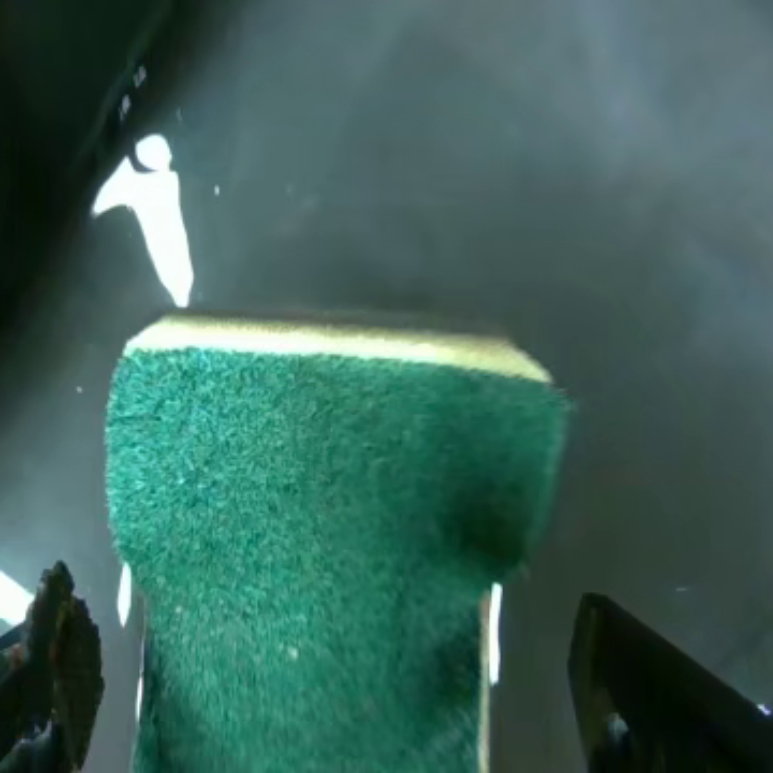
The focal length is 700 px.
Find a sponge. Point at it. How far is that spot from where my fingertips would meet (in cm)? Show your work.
Where the fingertips would meet: at (328, 635), depth ~ 9.5 cm
Sponge: at (336, 451), depth ~ 8.5 cm
Forward = object depth - fingertip depth = 8.5 - 9.5 = -1.0 cm
Right of the fingertips ~ 0.1 cm
Down from the fingertips ~ -2.6 cm
Straight-line distance = sqrt(forward**2 + right**2 + down**2) = sqrt((-1.0)**2 + 0.1**2 + (-2.6)**2) = 2.8 cm
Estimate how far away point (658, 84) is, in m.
0.105
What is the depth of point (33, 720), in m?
0.077
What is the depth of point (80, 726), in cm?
9.0
